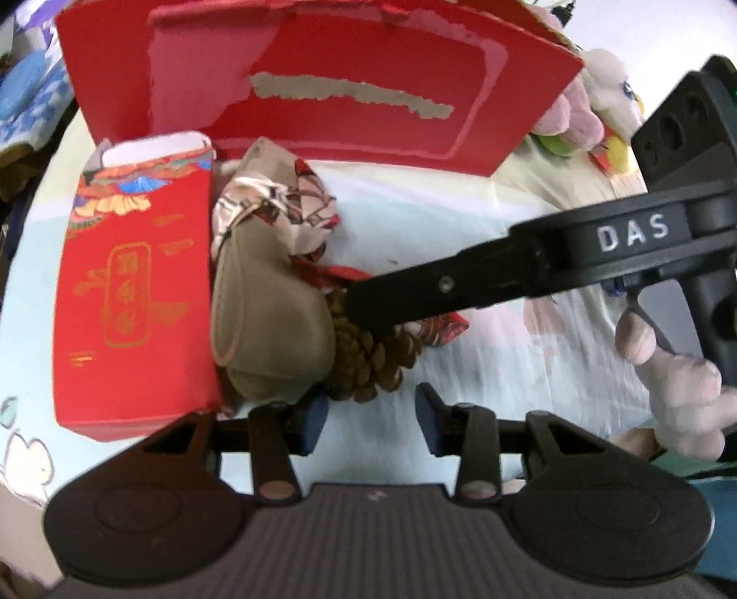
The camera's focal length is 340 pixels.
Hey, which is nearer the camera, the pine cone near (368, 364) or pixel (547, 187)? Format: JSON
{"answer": "pine cone near (368, 364)"}
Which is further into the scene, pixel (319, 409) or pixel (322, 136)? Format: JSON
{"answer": "pixel (322, 136)"}
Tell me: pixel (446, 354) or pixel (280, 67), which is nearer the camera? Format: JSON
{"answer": "pixel (280, 67)"}
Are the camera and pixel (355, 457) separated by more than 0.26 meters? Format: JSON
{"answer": false}
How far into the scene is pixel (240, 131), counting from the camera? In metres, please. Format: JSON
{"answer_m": 0.176}
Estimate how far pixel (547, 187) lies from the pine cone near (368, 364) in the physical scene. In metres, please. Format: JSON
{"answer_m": 0.243}
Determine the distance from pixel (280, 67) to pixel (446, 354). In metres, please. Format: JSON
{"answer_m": 0.181}
